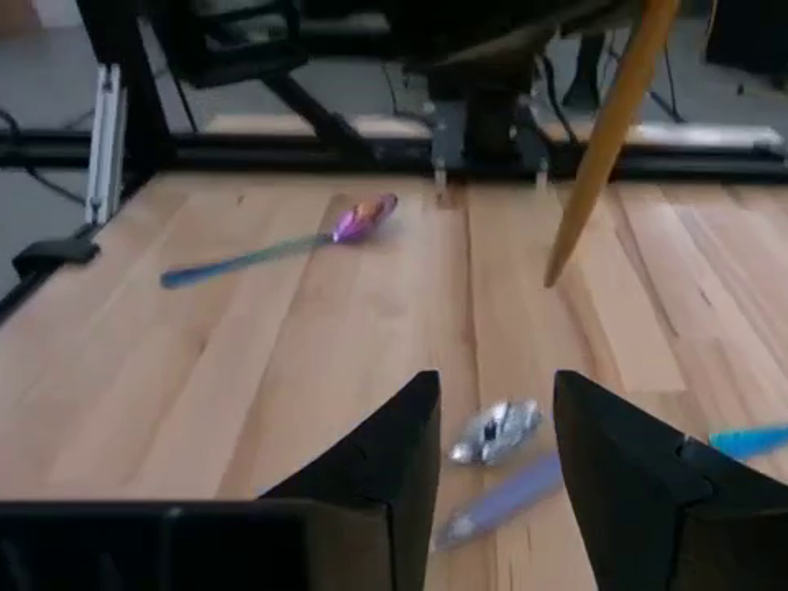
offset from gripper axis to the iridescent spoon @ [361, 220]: Left: 3.7in; down: 1.8in.
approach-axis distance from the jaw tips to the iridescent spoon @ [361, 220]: 14.6in.
